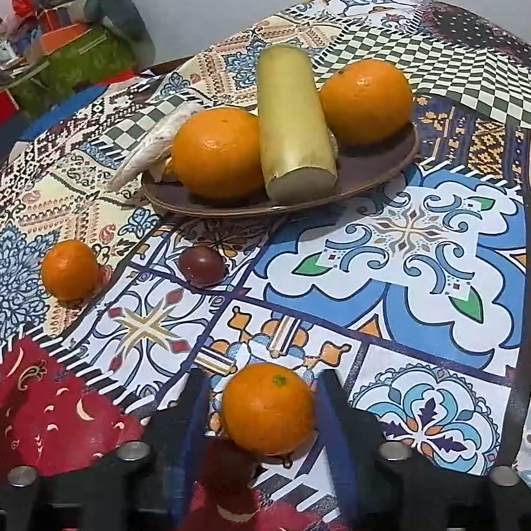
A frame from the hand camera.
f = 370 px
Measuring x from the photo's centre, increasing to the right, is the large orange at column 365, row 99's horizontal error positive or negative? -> positive
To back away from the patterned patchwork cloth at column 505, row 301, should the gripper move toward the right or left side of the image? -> left
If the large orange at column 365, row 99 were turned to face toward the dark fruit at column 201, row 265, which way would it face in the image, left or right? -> left
